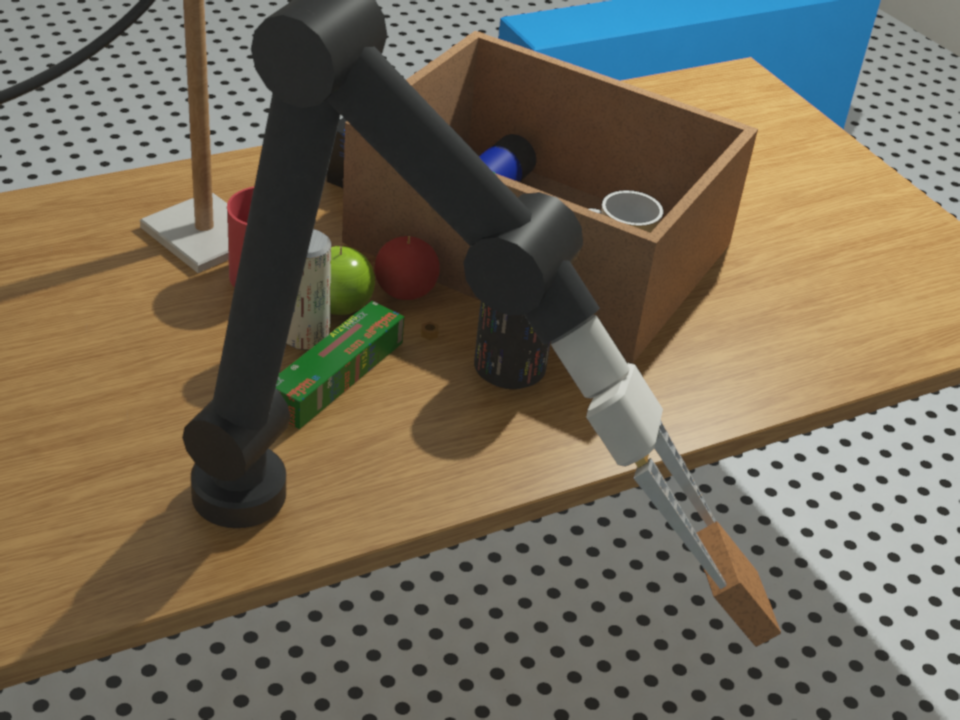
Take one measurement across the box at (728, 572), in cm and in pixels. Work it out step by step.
Actual span ≈ 10.1 cm
Endpoints: (705, 528), (765, 641)
Apparent span = √((765 - 705)² + (641 - 528)²) = 128 px
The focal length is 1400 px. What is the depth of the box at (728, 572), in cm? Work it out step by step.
Distance from the camera = focal length · actual span / apparent span = 1400 · 10.1 / 128 = 110.5 cm
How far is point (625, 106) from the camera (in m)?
1.762
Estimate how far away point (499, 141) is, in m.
1.840
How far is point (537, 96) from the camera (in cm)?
182.2
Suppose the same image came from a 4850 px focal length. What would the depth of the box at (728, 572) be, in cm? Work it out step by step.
Distance from the camera = focal length · actual span / apparent span = 4850 · 10.1 / 128 = 382.7 cm
